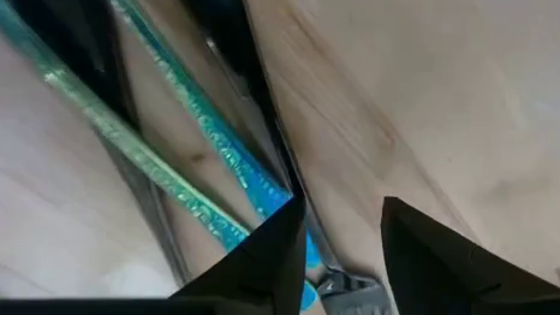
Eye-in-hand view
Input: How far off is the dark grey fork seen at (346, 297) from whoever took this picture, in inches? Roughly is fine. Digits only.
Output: 6
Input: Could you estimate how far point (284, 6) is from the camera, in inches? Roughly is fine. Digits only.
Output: 3
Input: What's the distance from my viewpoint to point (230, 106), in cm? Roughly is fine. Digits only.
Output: 10
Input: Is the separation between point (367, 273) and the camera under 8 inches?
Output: yes
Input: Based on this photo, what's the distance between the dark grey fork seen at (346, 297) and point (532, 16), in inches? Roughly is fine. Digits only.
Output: 4
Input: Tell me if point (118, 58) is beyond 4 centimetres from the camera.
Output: yes
